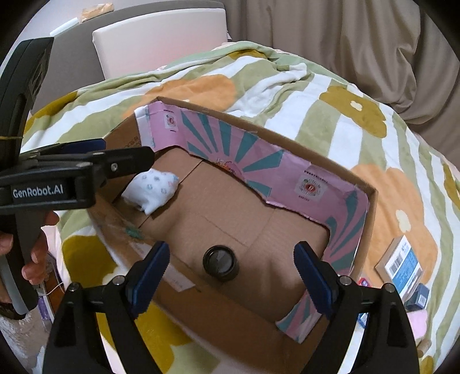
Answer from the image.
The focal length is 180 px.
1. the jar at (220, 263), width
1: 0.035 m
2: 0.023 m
1
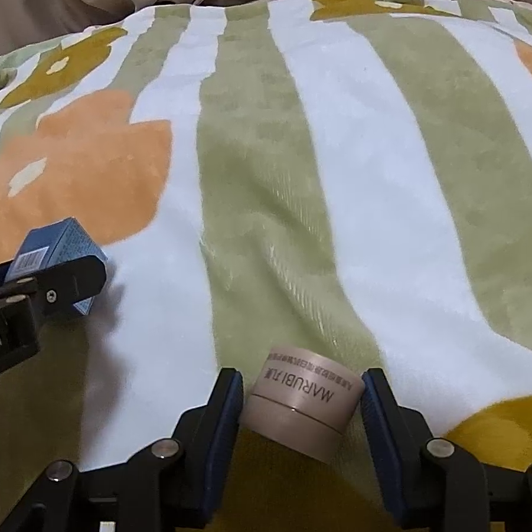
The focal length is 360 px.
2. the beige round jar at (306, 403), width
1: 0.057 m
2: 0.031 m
2
